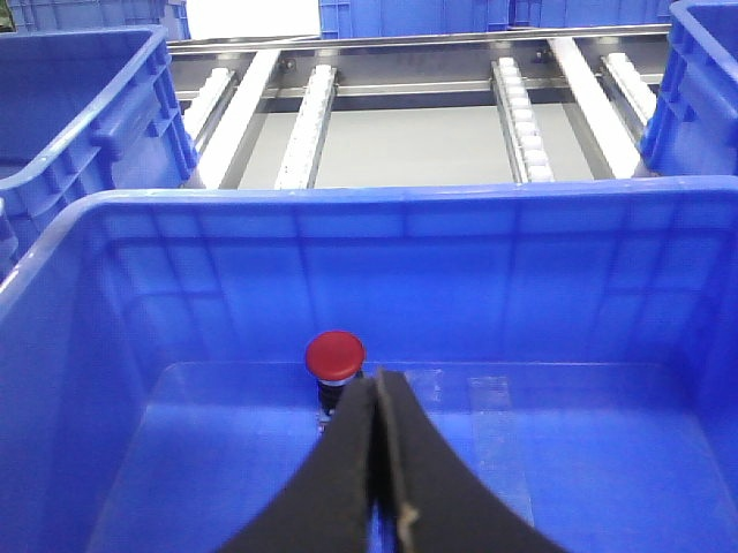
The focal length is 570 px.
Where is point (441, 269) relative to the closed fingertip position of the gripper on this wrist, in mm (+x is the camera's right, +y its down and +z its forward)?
(48, -28, 267)

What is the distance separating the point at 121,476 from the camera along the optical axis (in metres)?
0.394

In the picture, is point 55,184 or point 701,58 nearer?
point 55,184

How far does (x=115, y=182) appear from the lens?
51.7 cm

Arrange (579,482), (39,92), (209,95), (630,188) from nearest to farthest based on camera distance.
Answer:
1. (630,188)
2. (579,482)
3. (39,92)
4. (209,95)

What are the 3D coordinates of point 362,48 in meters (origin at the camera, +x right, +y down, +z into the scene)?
(-0.004, -0.369, 0.979)

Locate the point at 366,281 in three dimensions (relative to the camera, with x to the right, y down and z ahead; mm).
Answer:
(1, 13, 395)

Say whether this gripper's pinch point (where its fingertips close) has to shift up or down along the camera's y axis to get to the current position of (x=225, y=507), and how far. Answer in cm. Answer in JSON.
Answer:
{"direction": "down", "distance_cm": 12.9}

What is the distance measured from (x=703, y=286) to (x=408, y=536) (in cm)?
38.3

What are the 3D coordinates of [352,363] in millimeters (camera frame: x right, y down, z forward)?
(-8, 64, 363)

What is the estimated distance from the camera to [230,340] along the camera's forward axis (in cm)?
44.7

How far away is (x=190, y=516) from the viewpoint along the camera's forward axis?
1.224 ft

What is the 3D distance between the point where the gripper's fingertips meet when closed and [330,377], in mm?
246

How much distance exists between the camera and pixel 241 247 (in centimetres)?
38.2

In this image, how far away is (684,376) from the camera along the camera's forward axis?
415 mm

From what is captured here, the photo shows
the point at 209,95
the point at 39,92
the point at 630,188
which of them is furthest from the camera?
the point at 209,95

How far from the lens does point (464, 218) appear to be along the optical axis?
35.5 centimetres

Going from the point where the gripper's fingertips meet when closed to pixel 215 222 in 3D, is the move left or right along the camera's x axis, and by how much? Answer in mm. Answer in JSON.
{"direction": "left", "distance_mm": 101}

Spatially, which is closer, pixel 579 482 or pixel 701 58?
pixel 579 482

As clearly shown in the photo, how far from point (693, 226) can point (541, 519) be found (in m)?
0.205

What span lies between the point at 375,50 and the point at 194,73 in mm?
326

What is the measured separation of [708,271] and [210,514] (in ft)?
1.181

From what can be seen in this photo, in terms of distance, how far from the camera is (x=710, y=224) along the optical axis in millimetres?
350

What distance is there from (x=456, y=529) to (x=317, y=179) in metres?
0.749

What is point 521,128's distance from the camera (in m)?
0.764

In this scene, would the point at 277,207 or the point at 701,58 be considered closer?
the point at 277,207

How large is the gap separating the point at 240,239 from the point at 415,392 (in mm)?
178
